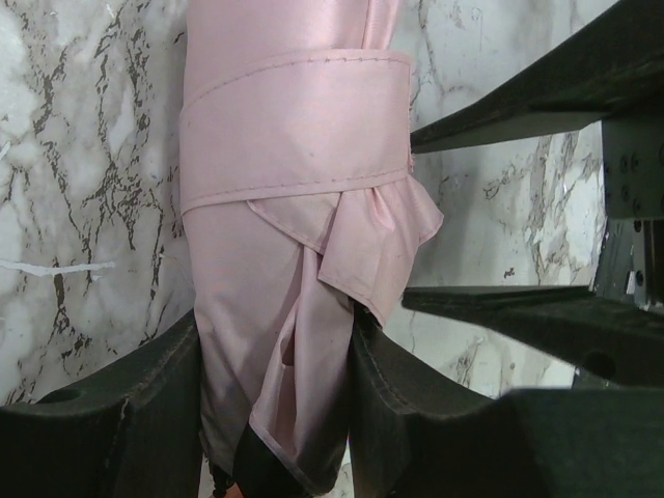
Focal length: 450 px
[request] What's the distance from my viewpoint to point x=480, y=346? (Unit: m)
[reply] 0.240m
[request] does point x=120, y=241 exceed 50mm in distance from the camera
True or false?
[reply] true
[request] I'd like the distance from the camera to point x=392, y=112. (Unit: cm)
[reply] 11.0cm
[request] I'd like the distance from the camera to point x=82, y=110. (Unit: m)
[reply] 0.124m
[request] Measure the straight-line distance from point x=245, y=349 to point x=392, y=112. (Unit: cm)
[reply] 6.7cm
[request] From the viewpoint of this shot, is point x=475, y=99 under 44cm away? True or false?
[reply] true
